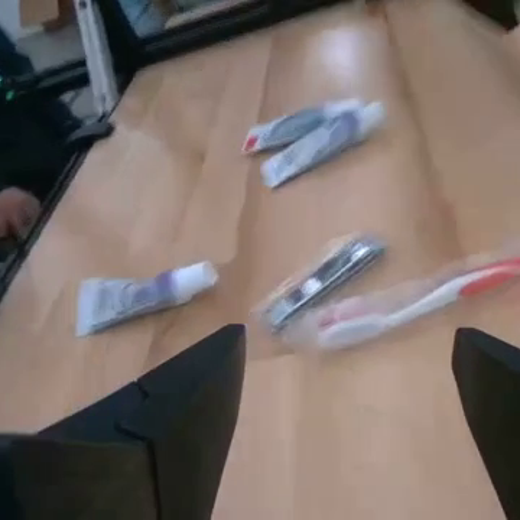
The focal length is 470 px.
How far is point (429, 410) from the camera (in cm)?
20.1
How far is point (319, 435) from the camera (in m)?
0.208
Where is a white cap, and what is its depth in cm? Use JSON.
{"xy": [197, 276], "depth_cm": 27.9}
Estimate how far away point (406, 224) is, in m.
0.283
